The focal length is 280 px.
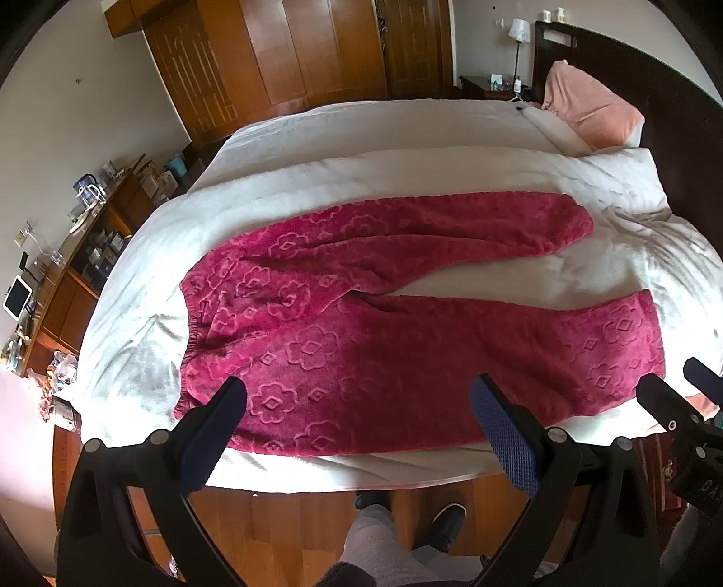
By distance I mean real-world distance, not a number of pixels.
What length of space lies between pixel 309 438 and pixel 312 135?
133.7 centimetres

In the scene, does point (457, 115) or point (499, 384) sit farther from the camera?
point (457, 115)

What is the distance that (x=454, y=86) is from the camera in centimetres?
266.7

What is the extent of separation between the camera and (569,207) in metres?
0.48

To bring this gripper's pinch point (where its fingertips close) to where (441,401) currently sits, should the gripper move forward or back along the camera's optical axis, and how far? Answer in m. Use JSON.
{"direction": "forward", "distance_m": 0.258}

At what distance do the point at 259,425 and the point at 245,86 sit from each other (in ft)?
11.05

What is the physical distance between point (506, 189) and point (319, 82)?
9.246ft

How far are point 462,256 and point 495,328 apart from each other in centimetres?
13.9

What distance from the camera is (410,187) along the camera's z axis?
0.61 m

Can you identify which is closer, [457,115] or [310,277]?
[310,277]

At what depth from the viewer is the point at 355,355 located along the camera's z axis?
0.45 meters

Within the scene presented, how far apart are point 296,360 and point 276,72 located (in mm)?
3159

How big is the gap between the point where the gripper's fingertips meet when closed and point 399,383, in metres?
0.30

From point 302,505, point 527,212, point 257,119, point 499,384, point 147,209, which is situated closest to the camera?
point 499,384

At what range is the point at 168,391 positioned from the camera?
0.49m

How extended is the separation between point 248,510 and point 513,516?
1.00 m

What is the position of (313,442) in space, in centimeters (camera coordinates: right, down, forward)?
(-7.2, 21.8, 38.6)

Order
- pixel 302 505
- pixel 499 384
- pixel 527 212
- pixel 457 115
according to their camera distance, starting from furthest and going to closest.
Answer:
1. pixel 457 115
2. pixel 302 505
3. pixel 527 212
4. pixel 499 384

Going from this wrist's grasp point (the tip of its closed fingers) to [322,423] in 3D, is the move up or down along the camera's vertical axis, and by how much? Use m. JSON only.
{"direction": "down", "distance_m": 0.156}

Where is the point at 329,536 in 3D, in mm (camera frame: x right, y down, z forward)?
(-112, 851, 737)

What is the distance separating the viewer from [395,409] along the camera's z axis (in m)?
0.39

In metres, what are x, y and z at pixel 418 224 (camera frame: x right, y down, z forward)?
(0.115, -0.150, 0.538)

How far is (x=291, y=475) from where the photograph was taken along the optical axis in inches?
15.46

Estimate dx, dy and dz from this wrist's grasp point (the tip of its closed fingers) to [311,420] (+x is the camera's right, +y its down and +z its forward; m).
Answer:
(-0.077, 0.153, 0.275)

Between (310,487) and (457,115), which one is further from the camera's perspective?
(457,115)

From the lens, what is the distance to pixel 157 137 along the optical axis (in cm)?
230.9

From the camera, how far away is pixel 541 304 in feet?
1.43
